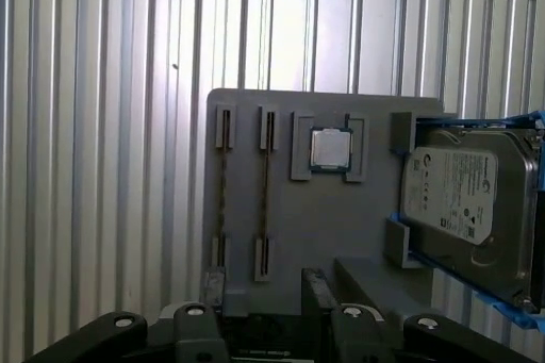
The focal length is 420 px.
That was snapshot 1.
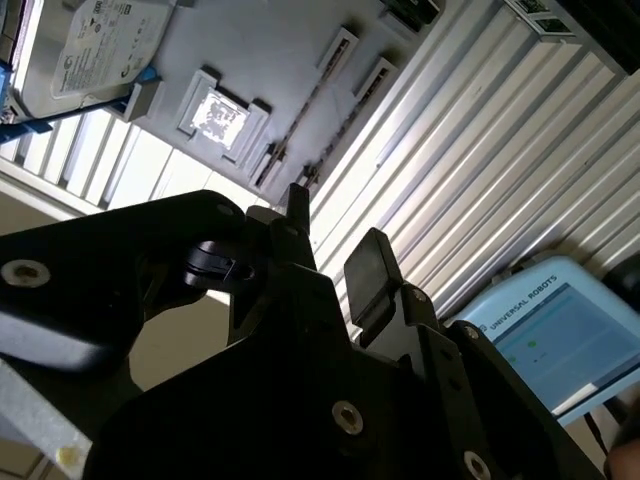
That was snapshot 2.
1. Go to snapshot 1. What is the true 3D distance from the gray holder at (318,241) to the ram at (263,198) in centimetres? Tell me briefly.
The distance separating the gray holder at (318,241) and the ram at (263,198) is roughly 6 centimetres.
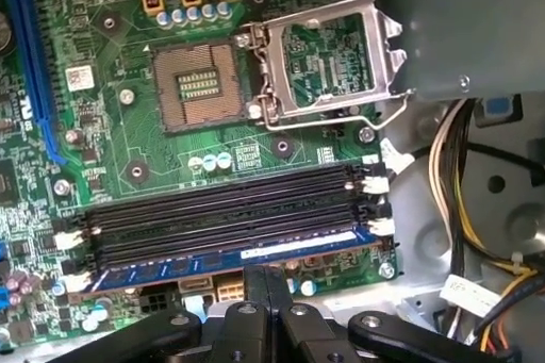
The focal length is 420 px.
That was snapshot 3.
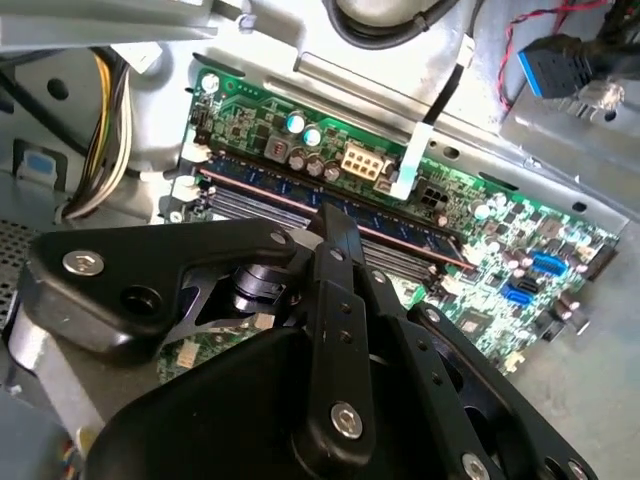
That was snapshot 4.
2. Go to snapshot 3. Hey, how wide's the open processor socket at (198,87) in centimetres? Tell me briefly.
The open processor socket at (198,87) measures 4 centimetres across.
